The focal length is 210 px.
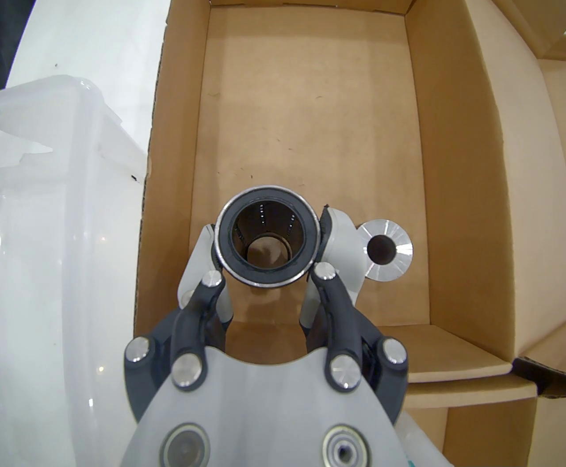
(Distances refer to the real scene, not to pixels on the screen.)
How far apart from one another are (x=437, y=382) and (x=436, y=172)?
15.1 cm

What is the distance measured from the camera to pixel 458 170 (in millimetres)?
149

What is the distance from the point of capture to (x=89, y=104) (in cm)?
9.0

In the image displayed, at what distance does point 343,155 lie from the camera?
18.5 centimetres

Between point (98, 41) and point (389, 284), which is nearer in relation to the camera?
point (389, 284)

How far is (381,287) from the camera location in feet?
0.567

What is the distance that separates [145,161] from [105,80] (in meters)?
0.147

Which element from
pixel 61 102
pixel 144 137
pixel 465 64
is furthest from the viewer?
pixel 144 137

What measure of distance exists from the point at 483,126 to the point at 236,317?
0.226m

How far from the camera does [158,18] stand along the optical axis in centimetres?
20.5

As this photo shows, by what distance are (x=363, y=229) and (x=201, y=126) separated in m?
0.163

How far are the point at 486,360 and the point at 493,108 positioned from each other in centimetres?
15.6

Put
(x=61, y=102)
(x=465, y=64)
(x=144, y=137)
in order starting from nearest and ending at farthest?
(x=61, y=102), (x=465, y=64), (x=144, y=137)

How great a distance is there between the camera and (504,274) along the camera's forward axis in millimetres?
115

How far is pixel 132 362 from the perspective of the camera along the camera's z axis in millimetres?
64

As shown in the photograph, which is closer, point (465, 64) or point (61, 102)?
point (61, 102)

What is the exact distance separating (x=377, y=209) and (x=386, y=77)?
130mm

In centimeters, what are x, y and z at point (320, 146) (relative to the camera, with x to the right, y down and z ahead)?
(3.8, -7.0, 18.6)

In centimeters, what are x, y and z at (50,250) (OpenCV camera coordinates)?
(-20.5, 2.2, 17.8)

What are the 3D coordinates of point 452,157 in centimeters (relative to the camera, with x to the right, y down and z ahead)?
(13.5, -5.3, 15.5)

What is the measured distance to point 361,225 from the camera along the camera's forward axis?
0.427 feet

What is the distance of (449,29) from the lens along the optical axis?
5.89 inches
